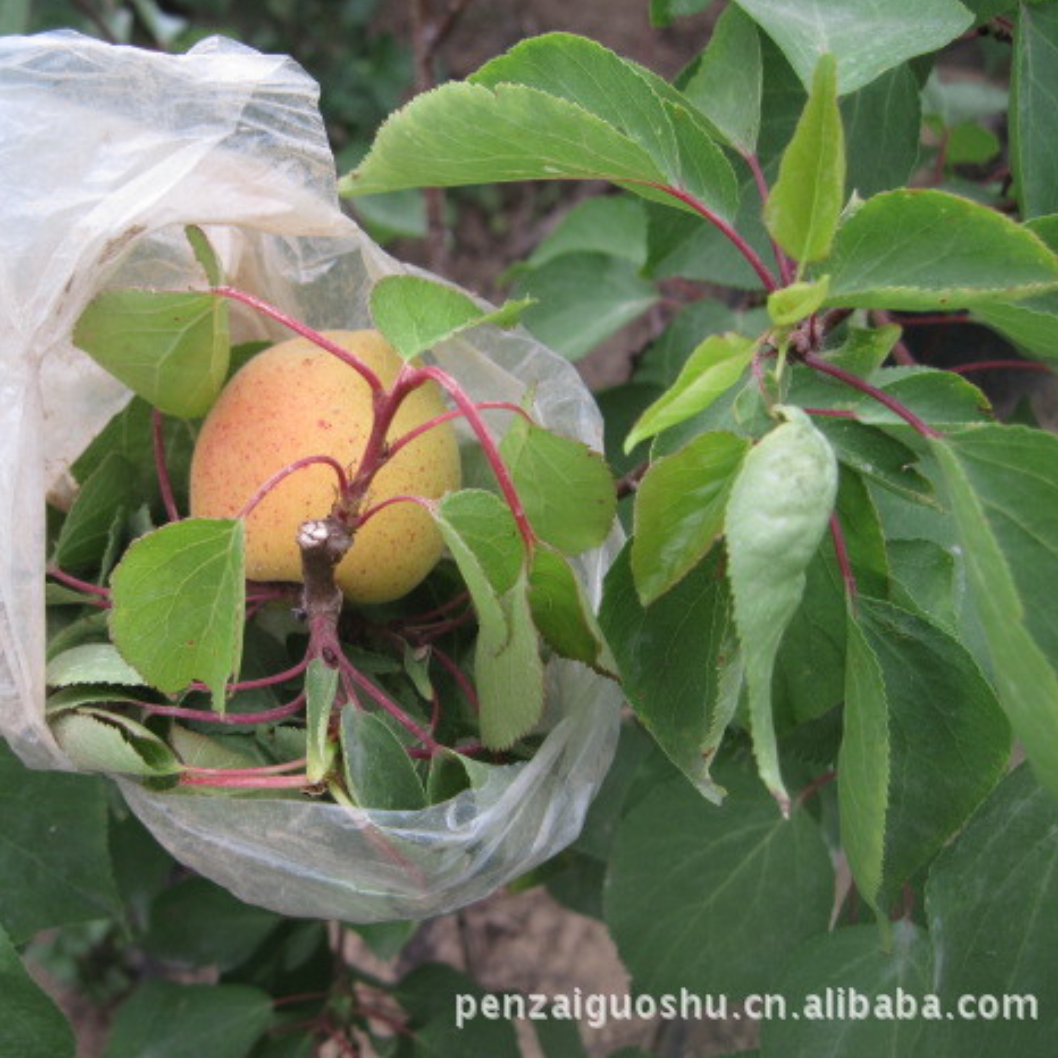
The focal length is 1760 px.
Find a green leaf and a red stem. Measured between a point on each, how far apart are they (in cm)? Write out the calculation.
Green leaf: pixel (775, 557), depth ≈ 25.9 cm
Red stem: pixel (303, 332), depth ≈ 32.7 cm
Difference in the image plane ≈ 8.2 cm
Depth difference = 32.7 - 25.9 = 6.8 cm
Distance = √(difference in the image plane² + depth difference²) = √(8.2² + 6.8²) = 10.7 cm
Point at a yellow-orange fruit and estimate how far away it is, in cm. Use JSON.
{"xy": [334, 427], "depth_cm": 35.0}
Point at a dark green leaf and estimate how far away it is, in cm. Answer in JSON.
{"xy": [911, 745], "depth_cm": 31.6}
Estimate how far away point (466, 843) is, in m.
0.331
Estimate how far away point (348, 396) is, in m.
0.354
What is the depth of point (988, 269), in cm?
28.5
